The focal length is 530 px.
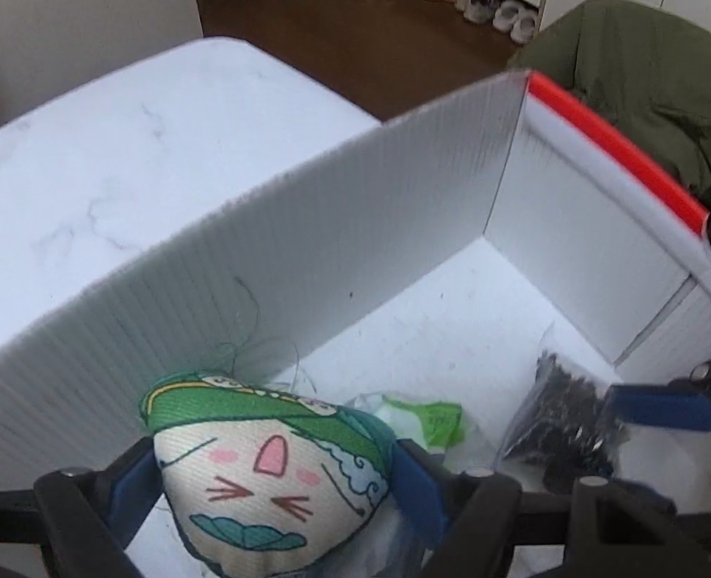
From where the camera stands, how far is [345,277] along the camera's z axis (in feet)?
0.709

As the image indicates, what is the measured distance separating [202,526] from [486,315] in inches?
7.16

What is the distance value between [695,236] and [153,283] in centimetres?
18.9

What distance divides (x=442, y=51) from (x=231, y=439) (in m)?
1.895

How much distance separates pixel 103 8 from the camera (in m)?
0.909

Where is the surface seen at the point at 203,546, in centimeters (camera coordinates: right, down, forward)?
(-3.6, 6.3, 11.4)

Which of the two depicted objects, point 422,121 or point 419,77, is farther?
point 419,77

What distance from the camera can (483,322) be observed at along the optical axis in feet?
0.839

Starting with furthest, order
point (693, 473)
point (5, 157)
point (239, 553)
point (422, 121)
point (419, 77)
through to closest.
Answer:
point (419, 77) → point (5, 157) → point (693, 473) → point (422, 121) → point (239, 553)

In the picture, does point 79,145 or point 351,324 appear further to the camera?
point 79,145

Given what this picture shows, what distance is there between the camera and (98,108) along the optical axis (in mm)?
346

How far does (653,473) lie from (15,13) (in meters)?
1.159

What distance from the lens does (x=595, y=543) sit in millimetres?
70

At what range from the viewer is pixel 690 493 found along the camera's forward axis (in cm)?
20.6

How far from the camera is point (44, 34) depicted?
2.791 feet

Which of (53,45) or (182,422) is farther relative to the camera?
(53,45)

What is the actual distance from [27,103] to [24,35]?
16.6 cm

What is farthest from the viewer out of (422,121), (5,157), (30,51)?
(30,51)

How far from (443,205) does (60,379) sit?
0.556 feet

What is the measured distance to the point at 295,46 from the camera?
1732 mm

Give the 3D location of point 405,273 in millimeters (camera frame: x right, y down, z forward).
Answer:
(24, -7, 251)

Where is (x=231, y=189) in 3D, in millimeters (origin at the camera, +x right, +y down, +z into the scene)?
(-72, -59, 301)

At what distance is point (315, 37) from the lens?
177.3 cm
